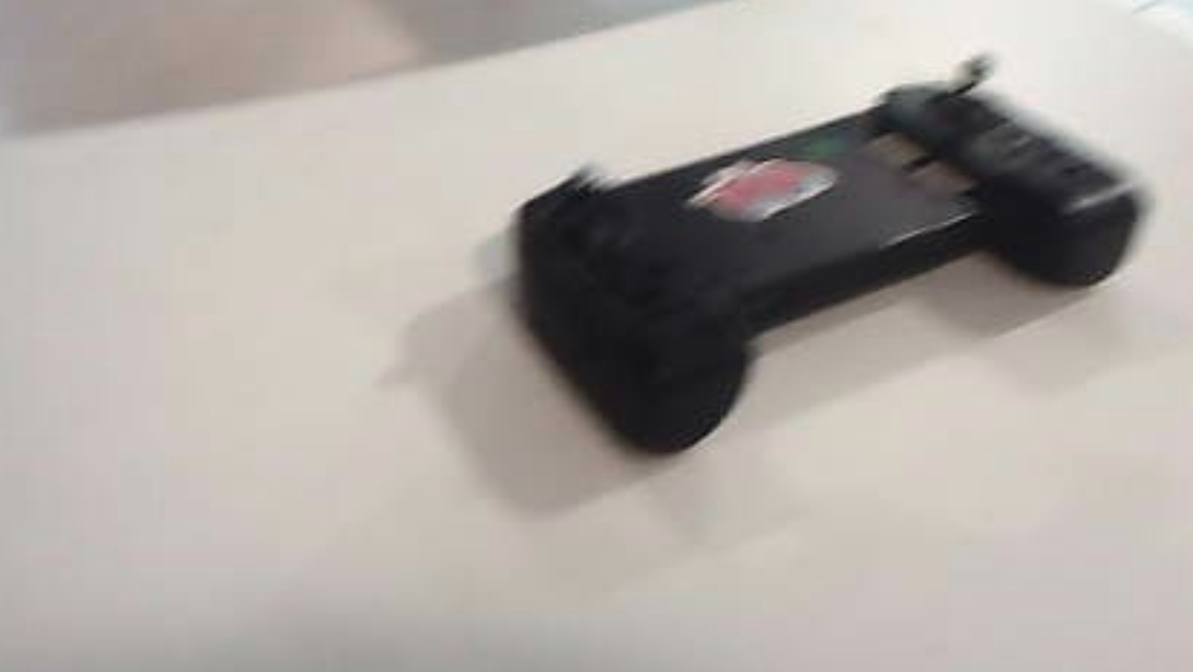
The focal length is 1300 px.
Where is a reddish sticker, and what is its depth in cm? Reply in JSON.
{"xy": [747, 188], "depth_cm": 48.2}
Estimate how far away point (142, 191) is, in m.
0.522
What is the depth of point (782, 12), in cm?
67.5
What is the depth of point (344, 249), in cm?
49.3
